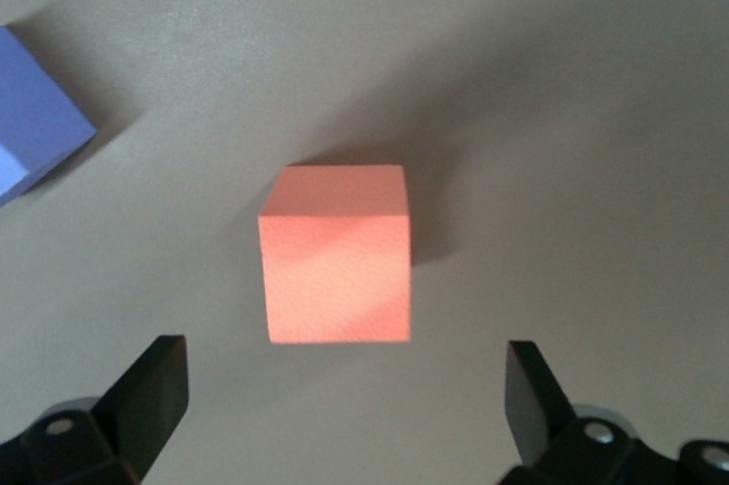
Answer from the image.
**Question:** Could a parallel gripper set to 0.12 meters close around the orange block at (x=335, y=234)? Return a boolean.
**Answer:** True

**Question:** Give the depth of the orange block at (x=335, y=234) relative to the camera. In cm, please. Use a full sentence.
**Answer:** Measured from the camera, the orange block at (x=335, y=234) is 21.0 centimeters away.

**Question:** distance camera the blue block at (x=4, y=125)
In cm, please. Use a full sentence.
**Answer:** The camera sees the blue block at (x=4, y=125) at a depth of 21.0 centimeters.

